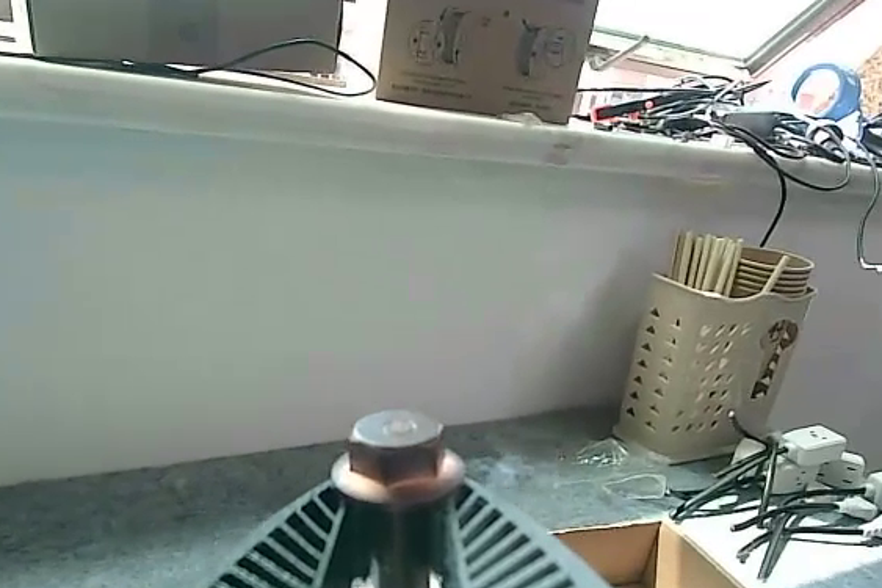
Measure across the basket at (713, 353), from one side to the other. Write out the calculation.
True size ~ 14.3 cm
Opposite edges: (634, 346), (781, 386)
Apparent size = sqrt((781 - 634)**2 + (386 - 346)**2) = 152 px
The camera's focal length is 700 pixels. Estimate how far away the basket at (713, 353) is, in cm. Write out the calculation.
Distance = focal length * true size / apparent size = 700 * 14.3 / 152 = 65.9 cm
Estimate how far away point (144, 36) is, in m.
0.414
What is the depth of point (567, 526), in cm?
51.8
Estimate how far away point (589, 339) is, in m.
0.687
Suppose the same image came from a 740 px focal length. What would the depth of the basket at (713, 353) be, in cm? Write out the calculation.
Distance = focal length * true size / apparent size = 740 * 14.3 / 152 = 69.6 cm
